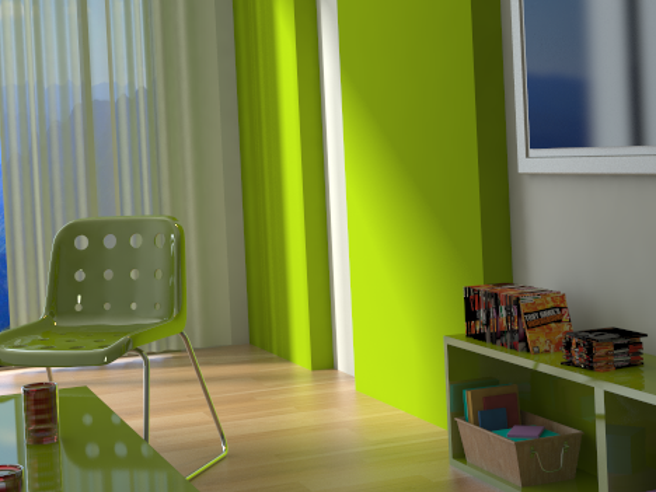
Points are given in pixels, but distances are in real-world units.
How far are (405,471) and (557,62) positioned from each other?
1.25m

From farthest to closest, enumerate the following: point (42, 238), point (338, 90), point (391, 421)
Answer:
point (42, 238)
point (338, 90)
point (391, 421)

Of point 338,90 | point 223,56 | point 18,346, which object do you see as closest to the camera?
point 18,346

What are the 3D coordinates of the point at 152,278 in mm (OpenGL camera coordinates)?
(-547, -99, -3892)

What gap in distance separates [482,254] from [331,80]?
5.24 ft

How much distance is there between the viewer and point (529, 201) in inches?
145

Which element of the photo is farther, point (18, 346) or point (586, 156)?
point (18, 346)

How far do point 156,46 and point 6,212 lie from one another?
1.02 metres

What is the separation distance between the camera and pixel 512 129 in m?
3.75

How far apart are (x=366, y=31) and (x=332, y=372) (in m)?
1.53

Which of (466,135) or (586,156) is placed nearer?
(586,156)

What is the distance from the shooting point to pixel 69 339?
375cm

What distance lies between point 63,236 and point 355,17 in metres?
1.38

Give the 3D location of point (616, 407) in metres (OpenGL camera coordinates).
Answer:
(0.67, -0.37, -2.89)

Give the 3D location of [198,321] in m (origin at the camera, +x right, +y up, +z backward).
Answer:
(-0.61, -0.35, -5.90)

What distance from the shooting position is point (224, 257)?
5.92 meters

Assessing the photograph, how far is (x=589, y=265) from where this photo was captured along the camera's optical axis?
134 inches

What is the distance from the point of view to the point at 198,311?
590 cm

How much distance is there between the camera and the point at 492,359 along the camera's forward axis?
369 cm

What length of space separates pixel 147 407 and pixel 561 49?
1.52 meters

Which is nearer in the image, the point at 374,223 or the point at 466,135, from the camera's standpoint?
the point at 466,135

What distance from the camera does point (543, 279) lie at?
3649 mm

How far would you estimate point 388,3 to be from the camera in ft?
14.0
